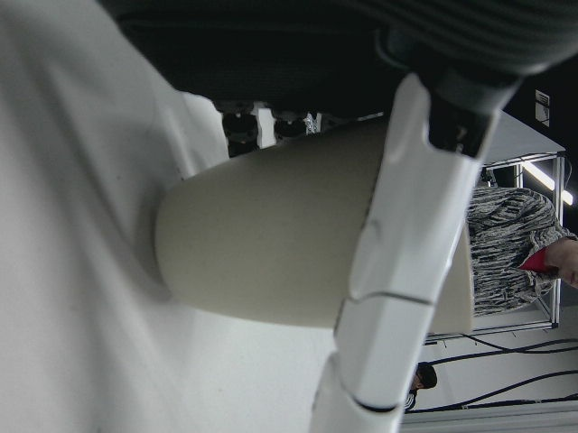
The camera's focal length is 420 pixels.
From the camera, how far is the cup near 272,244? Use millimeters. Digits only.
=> 125
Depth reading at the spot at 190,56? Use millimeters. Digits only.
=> 100
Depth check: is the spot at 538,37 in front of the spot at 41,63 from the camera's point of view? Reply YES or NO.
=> YES
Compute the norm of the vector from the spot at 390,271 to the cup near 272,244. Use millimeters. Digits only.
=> 47
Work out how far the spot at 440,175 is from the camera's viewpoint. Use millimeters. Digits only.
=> 80
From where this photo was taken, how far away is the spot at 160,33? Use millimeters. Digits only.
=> 94
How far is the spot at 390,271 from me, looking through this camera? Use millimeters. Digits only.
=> 86
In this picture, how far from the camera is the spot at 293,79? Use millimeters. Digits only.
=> 104
